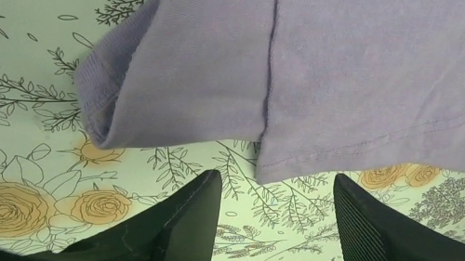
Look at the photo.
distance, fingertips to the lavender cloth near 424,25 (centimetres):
10.1
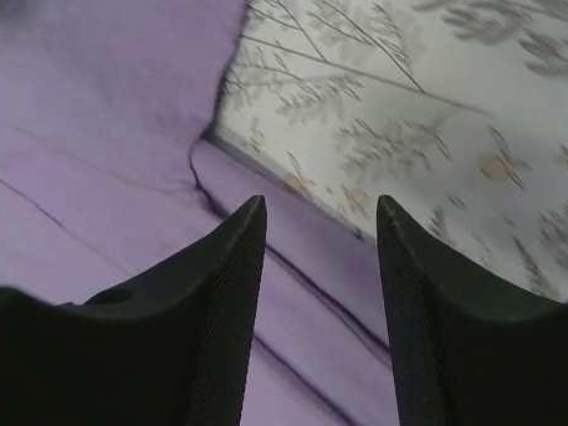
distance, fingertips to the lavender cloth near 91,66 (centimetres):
19.1
